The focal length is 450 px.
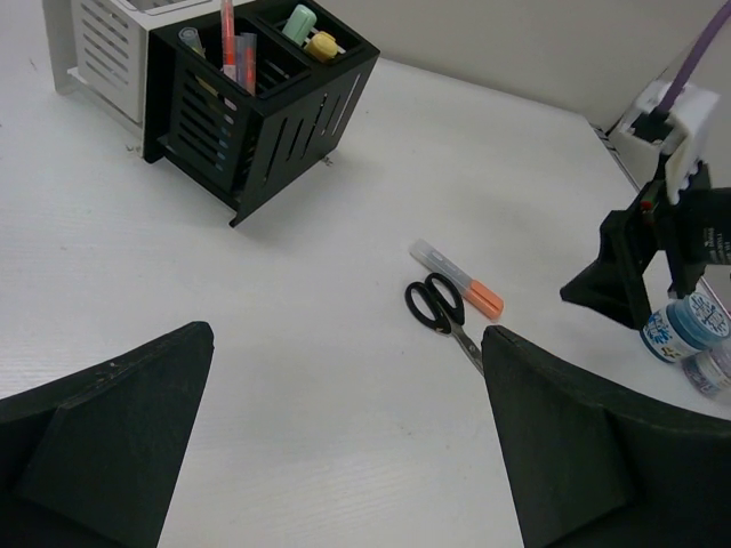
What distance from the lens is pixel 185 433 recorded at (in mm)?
129

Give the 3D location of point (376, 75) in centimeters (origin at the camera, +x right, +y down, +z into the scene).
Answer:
(2.3, -30.6, 66.2)

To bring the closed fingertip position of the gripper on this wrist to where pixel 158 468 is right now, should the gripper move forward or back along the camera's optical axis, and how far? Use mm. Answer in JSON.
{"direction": "back", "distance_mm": 38}

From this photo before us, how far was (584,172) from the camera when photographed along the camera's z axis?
0.754 metres

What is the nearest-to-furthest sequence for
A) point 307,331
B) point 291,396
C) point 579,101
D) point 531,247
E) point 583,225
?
point 291,396 < point 307,331 < point 531,247 < point 583,225 < point 579,101

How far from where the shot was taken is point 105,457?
0.089 meters

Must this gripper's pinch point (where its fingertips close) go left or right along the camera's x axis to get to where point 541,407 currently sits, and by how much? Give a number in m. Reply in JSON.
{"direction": "right", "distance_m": 0.046}

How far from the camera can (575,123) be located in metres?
0.855

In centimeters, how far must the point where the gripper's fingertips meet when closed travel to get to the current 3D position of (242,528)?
20.8

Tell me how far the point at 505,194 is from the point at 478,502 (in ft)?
1.354

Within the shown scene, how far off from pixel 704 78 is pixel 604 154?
0.728 feet

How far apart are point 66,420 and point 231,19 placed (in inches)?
14.28

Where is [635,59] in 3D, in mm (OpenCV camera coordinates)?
(515, -414, 825)

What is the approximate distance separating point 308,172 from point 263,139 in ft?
0.516

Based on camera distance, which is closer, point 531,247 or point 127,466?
point 127,466

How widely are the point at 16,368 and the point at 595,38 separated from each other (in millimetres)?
924

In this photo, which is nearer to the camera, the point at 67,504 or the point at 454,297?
the point at 67,504

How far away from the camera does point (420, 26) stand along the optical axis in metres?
0.684

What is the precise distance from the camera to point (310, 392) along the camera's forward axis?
354mm

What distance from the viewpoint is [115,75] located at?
37.6 centimetres

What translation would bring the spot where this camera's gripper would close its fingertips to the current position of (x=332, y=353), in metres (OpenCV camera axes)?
(-0.018, 0.044, 0.231)

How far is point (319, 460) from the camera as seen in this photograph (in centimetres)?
32.7

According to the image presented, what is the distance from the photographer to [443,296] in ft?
1.502

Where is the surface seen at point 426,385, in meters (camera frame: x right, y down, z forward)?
(0.059, 0.093, 0.400)

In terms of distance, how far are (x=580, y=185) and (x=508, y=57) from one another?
25.5 centimetres

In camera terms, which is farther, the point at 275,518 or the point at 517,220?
the point at 517,220

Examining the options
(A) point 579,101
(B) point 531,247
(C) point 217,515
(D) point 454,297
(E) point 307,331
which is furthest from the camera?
(A) point 579,101
